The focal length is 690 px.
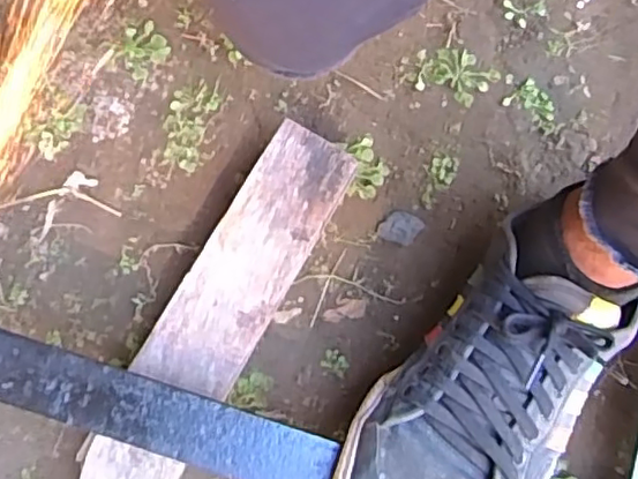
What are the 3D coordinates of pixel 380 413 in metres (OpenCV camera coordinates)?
(0.036, 0.098, 0.395)

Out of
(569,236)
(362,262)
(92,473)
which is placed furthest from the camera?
(362,262)

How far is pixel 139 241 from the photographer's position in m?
0.532

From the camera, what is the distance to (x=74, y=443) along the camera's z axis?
1.641 feet

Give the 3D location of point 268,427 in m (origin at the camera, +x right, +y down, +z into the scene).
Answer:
(-0.029, 0.112, 0.421)

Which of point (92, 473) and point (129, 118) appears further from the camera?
point (129, 118)

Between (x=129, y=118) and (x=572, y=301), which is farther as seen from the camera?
(x=129, y=118)

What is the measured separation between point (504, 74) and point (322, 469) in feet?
1.084

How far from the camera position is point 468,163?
52.9 cm

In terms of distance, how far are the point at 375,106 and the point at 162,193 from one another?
0.589 feet

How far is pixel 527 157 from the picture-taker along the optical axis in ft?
1.717

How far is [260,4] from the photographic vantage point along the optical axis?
0.369m

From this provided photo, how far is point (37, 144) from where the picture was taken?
557mm

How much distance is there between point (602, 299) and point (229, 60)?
1.140ft

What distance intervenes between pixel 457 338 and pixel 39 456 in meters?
0.307

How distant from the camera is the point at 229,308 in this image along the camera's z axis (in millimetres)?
467

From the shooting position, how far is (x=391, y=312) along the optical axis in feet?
1.648

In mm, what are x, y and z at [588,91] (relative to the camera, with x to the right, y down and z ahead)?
(214, -117, 528)

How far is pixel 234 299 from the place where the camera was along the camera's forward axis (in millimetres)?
468

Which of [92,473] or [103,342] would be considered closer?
[92,473]

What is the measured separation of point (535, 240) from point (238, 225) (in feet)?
0.656

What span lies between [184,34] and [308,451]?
13.76 inches

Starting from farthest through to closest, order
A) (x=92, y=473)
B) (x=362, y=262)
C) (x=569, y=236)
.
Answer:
(x=362, y=262), (x=92, y=473), (x=569, y=236)
